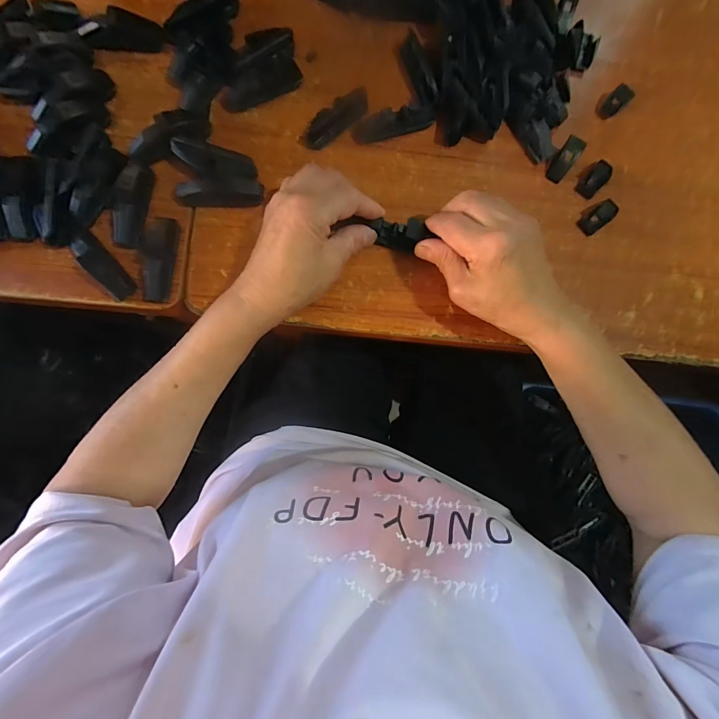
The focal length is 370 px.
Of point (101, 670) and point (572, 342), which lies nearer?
point (101, 670)

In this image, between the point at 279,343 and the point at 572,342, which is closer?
the point at 572,342

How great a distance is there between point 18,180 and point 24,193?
1.3 cm

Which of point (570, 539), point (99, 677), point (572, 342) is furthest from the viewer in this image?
point (570, 539)

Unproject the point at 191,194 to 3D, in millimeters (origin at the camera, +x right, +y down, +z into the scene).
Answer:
(-146, -143, 323)

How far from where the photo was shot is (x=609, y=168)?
0.36 meters

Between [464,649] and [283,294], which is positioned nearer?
[464,649]

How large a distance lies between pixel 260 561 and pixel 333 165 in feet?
1.07

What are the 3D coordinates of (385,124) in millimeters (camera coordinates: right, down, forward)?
(24, -218, 343)

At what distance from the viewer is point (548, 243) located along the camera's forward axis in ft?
1.20

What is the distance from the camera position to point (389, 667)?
0.549ft

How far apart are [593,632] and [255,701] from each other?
0.616 ft

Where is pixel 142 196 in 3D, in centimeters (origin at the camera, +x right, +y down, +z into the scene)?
(-18.7, -14.1, 32.0)

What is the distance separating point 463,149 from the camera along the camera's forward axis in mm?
363

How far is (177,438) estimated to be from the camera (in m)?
0.29

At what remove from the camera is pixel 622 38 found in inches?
15.27

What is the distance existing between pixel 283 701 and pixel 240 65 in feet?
1.46

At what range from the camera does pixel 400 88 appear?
36.1cm

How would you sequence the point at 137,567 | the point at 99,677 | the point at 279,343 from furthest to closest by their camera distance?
1. the point at 279,343
2. the point at 137,567
3. the point at 99,677

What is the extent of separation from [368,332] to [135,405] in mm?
194

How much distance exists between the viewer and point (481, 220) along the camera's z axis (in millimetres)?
285

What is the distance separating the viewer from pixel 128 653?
163 mm

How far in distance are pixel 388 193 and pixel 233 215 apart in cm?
14.3
